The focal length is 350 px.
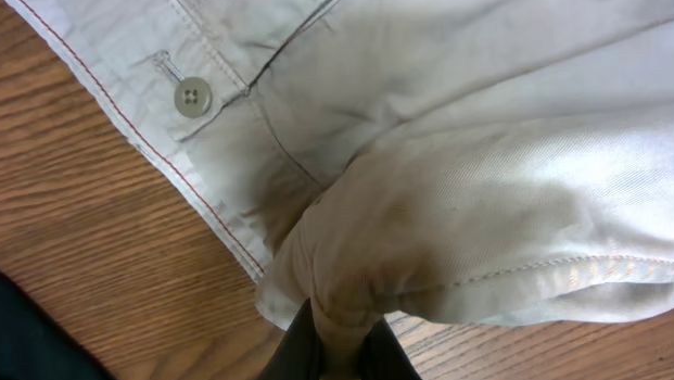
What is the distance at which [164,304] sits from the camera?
0.192m

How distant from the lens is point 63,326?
0.192 meters

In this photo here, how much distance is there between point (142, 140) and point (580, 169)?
0.671 ft

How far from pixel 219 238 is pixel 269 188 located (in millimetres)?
38

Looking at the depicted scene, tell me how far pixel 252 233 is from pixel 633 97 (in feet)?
0.649

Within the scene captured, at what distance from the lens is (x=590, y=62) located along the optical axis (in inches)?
6.41

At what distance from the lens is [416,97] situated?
0.549ft

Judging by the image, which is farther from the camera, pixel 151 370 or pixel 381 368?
pixel 151 370

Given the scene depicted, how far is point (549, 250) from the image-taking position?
0.148 meters

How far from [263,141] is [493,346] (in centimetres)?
17.6

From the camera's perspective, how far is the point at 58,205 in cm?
17.7

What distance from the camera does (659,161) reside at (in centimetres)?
16.2

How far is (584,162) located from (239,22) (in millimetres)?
168

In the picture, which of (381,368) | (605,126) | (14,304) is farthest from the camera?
(14,304)

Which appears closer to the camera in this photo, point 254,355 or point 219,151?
point 219,151

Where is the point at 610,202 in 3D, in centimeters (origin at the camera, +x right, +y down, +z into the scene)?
(12.8, 0.6, 16.1)

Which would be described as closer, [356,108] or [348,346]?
[348,346]

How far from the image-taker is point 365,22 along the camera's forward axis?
6.31 inches

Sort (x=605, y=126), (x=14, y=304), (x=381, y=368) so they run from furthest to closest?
(x=14, y=304)
(x=605, y=126)
(x=381, y=368)

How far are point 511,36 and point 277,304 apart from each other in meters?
0.169

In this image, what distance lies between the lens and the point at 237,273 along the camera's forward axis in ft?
0.617

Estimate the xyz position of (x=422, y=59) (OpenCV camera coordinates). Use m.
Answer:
(0.040, -0.061, 0.164)

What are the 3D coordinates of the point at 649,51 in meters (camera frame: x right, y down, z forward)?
(0.147, -0.065, 0.163)
